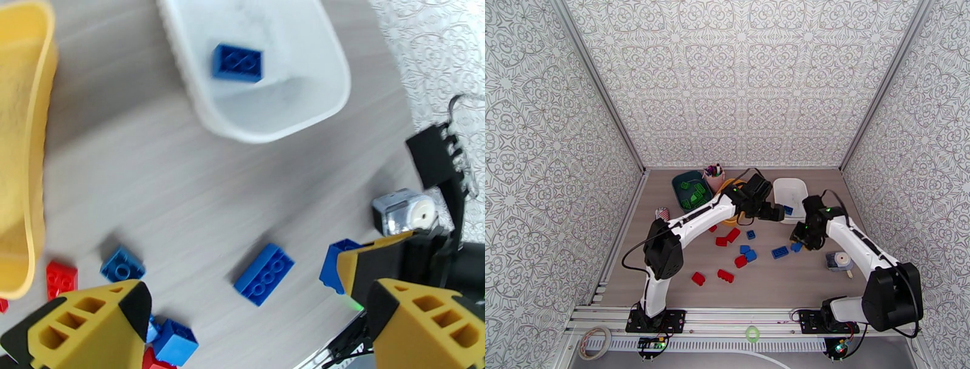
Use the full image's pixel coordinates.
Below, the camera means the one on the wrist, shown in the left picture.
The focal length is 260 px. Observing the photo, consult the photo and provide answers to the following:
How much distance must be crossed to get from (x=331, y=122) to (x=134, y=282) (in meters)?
0.301

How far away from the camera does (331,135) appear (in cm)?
31.8

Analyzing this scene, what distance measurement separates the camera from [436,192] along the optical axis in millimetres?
481

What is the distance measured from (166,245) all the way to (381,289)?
0.644 feet

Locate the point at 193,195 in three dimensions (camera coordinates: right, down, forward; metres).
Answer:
(-0.054, 0.016, 0.238)

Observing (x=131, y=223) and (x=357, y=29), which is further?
(x=357, y=29)

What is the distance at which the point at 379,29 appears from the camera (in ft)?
1.283

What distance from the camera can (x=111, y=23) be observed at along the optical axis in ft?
0.622

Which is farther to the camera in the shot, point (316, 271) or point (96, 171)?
point (316, 271)

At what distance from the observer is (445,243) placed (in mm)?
127

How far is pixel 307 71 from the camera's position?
27.3 cm

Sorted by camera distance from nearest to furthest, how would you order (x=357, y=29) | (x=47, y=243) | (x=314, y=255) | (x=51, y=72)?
1. (x=51, y=72)
2. (x=47, y=243)
3. (x=314, y=255)
4. (x=357, y=29)

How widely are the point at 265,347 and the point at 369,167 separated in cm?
29.9

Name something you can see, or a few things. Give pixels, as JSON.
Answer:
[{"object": "yellow tray", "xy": [24, 152]}]

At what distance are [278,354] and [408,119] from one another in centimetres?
47.5

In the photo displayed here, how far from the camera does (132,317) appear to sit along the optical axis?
0.249 feet

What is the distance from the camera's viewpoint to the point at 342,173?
0.328 metres

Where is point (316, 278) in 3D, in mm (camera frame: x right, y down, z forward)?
(87, 132, 312)
